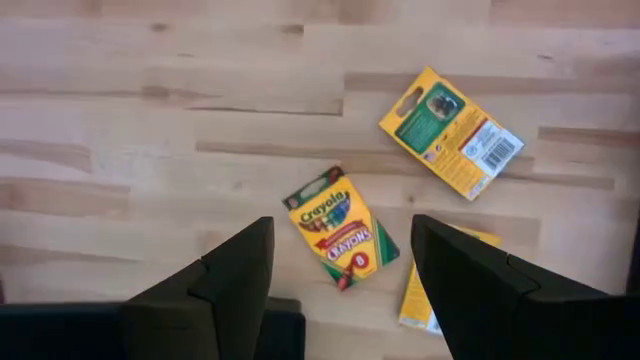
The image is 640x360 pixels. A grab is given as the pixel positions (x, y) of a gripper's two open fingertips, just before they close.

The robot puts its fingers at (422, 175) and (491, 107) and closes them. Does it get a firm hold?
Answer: Yes

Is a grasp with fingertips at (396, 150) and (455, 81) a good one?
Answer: Yes

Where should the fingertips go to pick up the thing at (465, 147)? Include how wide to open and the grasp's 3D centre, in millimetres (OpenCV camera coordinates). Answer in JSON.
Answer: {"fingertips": [[416, 171], [480, 97]], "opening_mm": 90, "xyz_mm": [122, -44, 312]}

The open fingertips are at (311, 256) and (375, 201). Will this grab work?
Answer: Yes

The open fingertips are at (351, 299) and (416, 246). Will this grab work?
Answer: No

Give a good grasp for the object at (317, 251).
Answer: [[308, 252], [379, 206]]

